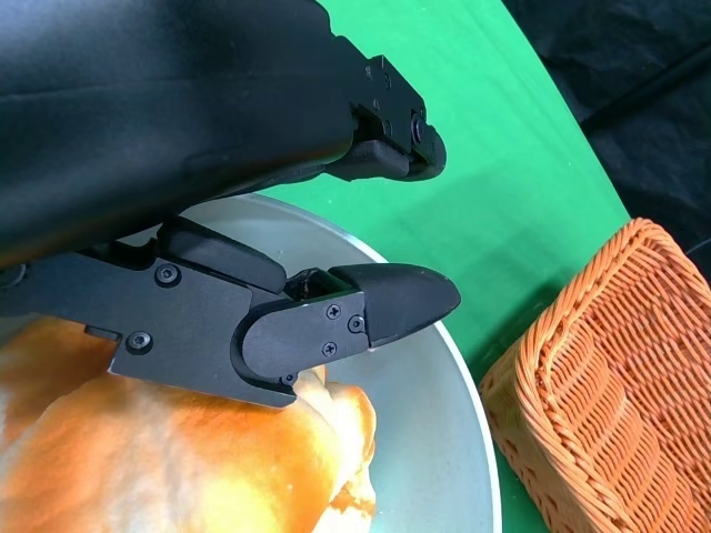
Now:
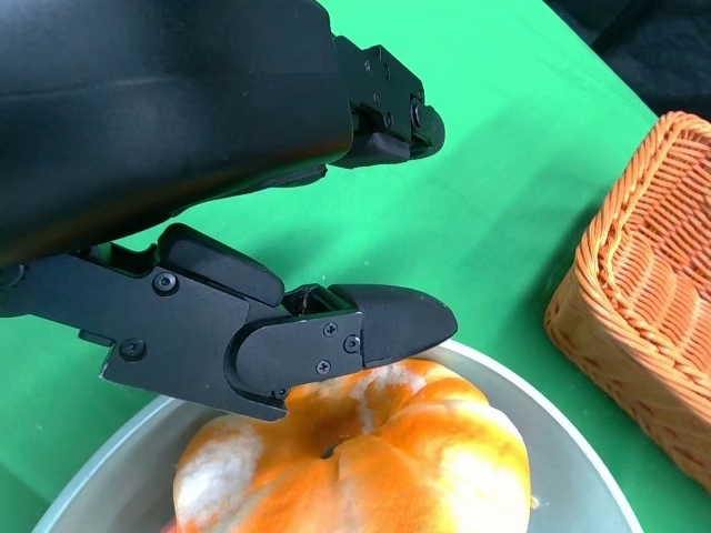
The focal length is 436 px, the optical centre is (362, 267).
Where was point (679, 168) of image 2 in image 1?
[635, 272]
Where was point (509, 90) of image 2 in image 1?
[497, 150]
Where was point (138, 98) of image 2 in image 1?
on the gripper
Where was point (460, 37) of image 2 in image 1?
[463, 84]
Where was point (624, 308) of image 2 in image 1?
[553, 411]
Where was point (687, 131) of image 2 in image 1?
[650, 240]
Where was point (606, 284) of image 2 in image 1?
[541, 383]
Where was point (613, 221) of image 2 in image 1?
[563, 318]
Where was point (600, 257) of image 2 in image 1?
[542, 353]
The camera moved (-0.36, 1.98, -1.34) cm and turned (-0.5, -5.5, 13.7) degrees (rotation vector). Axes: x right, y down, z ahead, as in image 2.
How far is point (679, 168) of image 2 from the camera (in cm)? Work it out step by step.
In image 1: (635, 272)
Lens distortion: small
Corrected for the turn = (635, 272) rotated by (0.5, 5.5, -13.7) degrees = (689, 194)
Disparity in y = 194 − 168 = 26 px
Pixels from centre = 194 − 267 = -73 px
Depth = (focal length × move down − pixels from centre × move ahead) / disparity = (436 × 1.98 − (-73) × (-1.34)) / 26 = (863.28 − 97.82) / 26 = 765.46 / 26 = 29.4 cm
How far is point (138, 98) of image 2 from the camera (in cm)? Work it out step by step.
In image 1: it moves with the camera, so can't triangulate
Depth ≈ 6.1 cm
